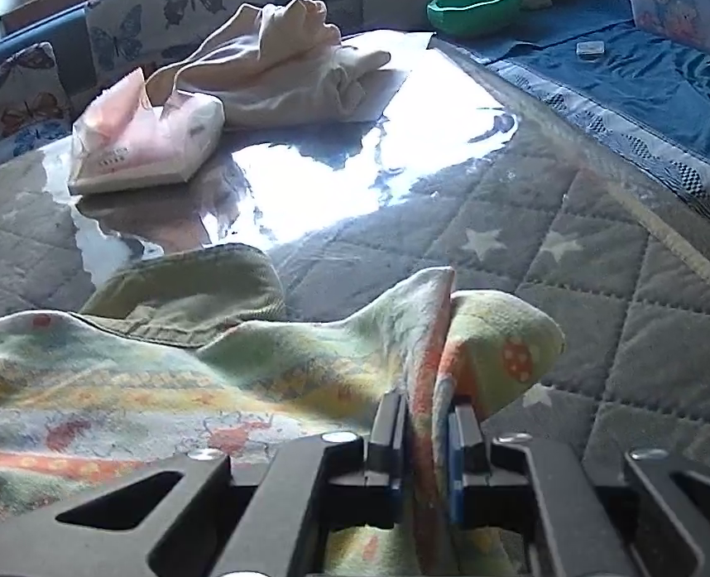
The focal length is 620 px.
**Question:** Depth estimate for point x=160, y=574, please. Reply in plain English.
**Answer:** The depth of point x=160, y=574 is 2.4 inches.

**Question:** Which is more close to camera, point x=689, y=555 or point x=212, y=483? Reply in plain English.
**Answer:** In the comparison between point x=689, y=555 and point x=212, y=483, the closer to the camera is point x=689, y=555.

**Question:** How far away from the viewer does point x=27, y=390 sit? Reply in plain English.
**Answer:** From where the picture was taken, point x=27, y=390 is about 9.6 inches away.

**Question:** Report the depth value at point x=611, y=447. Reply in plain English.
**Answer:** Seen from the camera, point x=611, y=447 lies at a depth of 7.4 inches.

